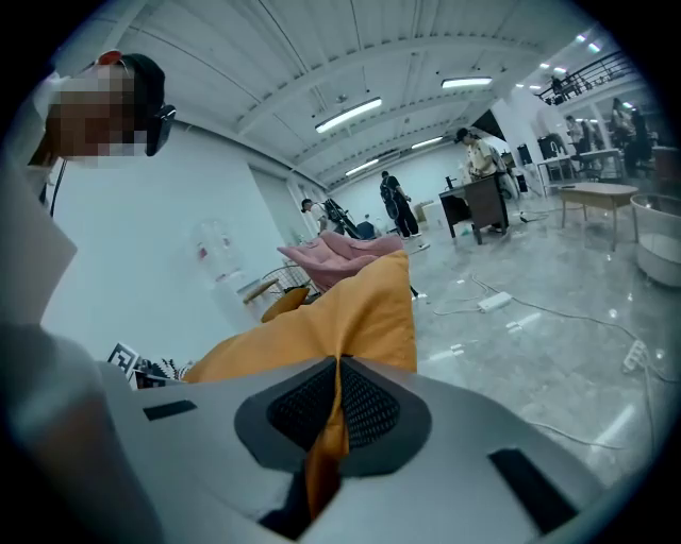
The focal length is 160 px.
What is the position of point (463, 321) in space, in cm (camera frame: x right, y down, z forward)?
(76.6, 27.5, 83.8)

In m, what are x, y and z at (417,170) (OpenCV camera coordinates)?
(2.550, -3.528, 4.425)

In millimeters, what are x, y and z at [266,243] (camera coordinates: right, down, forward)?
(-932, -424, 1906)

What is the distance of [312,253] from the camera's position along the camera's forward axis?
1.220 meters

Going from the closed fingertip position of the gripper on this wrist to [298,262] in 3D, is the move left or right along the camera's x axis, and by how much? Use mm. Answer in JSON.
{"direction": "left", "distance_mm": 268}

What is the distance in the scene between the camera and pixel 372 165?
458.0 centimetres

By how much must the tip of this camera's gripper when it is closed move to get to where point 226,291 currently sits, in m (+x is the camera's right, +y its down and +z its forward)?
(-0.800, 0.049, 0.890)

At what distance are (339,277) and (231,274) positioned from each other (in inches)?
32.26

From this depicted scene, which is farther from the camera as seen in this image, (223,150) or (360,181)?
(360,181)

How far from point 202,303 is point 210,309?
0.241ft

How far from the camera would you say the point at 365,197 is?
4.888 metres

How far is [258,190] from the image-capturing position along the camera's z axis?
6.783 feet

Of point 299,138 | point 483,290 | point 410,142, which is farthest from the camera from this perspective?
point 410,142

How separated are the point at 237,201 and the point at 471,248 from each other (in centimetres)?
293.0

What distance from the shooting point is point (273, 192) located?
2.807 metres

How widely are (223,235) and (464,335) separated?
175.6 centimetres

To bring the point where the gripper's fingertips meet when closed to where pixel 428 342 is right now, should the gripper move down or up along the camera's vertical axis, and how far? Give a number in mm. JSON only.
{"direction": "down", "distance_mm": 338}

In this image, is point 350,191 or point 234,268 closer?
point 234,268

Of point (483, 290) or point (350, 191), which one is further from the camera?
point (350, 191)

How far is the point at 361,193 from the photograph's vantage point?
4886mm

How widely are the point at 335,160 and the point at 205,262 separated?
15.683 ft

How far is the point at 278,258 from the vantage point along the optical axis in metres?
2.020

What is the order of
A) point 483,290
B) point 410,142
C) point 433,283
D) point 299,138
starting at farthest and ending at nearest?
point 410,142 > point 299,138 > point 433,283 > point 483,290

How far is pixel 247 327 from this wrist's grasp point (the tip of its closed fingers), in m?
1.228

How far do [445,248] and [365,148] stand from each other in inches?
160.42

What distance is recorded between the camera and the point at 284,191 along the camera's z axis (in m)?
3.239

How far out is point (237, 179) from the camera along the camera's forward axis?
1712 millimetres
